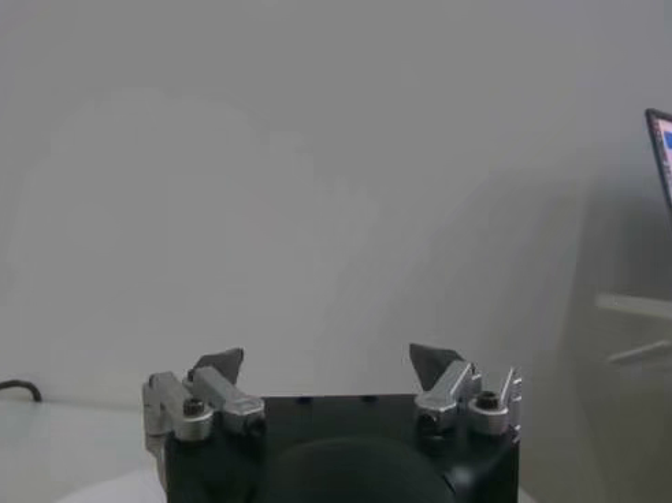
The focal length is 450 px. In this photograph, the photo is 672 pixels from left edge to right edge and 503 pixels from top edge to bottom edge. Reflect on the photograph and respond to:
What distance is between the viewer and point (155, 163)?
0.488 m

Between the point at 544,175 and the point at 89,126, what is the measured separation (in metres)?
0.565

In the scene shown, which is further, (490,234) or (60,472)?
(490,234)

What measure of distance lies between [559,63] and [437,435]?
62.1 cm

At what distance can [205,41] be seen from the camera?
49.3cm

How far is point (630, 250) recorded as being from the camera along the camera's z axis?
0.663 meters

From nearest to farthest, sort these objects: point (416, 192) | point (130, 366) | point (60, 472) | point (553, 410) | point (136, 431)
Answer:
point (60, 472)
point (136, 431)
point (130, 366)
point (416, 192)
point (553, 410)

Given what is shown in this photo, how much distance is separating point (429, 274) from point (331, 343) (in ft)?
0.500

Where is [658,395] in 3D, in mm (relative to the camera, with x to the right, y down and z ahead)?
(478, 214, 679)

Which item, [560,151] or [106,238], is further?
[560,151]

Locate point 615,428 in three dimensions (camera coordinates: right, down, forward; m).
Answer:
(0.406, 0.258, 0.664)

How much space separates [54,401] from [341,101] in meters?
0.469

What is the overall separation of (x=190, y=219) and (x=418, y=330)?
31.1 cm

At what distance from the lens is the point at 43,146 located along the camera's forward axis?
45.8 cm

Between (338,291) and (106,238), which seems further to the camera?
(338,291)

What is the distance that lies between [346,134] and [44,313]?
1.294 ft

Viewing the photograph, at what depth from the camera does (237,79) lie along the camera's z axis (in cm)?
50.5

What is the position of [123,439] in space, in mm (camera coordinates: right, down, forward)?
(-206, 182, 423)

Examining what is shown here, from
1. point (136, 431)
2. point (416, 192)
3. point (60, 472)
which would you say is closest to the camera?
point (60, 472)

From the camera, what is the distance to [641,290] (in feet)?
2.196

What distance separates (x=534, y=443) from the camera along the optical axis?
63.1cm

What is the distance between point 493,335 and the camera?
60.9cm

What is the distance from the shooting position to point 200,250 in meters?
0.506
